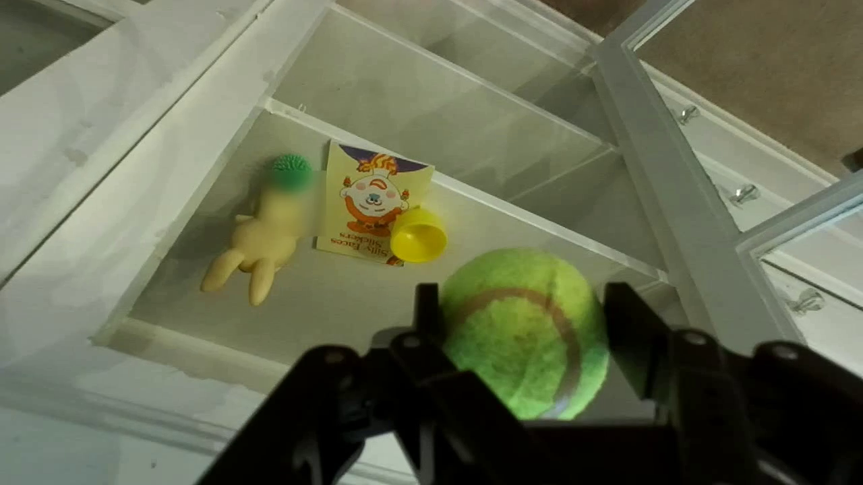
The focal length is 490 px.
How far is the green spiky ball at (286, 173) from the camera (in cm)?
45.3
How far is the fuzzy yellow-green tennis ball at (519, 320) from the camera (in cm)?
15.2
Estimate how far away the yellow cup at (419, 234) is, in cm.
51.7
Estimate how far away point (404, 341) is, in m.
0.123
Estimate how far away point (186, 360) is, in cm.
68.1
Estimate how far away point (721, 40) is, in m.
1.018
